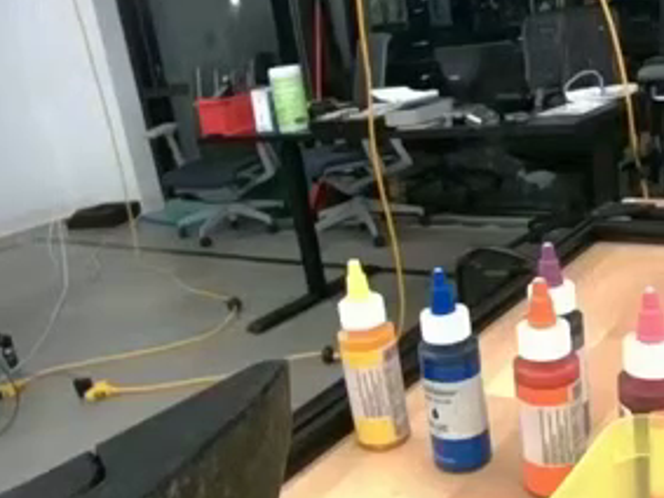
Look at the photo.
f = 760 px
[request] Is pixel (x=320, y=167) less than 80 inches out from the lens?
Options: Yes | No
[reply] No
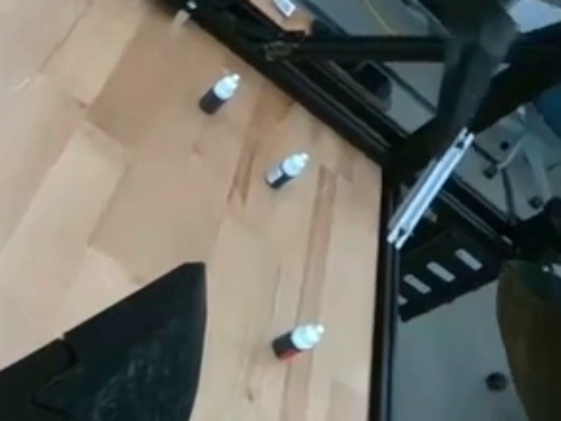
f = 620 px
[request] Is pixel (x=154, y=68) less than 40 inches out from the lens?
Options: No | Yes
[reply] Yes
